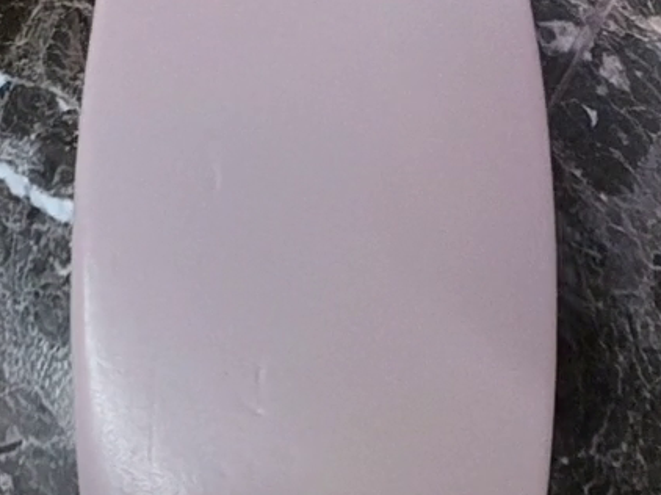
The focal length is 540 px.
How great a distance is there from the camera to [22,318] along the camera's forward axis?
12.8cm

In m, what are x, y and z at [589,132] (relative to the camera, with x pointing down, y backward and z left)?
(-0.030, -0.122, -0.065)

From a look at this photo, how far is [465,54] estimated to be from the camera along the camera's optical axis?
0.234 feet

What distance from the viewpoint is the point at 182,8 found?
7.2 cm

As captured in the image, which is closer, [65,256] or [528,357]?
[528,357]

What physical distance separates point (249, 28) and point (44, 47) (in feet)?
0.360

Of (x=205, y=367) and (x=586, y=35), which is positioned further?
(x=586, y=35)

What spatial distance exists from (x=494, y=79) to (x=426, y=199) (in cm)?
2.1

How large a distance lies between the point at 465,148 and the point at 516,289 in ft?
0.065

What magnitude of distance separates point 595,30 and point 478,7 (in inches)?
3.07

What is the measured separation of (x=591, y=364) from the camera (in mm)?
112

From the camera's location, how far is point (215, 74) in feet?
0.233

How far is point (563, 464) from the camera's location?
10.9cm

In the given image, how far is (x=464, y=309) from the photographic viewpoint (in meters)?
0.067

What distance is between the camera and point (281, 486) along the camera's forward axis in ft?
0.213

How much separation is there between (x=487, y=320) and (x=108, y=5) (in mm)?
72

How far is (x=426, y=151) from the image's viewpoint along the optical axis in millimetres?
69

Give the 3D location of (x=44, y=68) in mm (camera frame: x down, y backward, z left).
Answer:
(-56, -142, 86)

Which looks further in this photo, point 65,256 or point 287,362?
point 65,256

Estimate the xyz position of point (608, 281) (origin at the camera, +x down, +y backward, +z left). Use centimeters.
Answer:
(0.7, -11.5, -6.6)
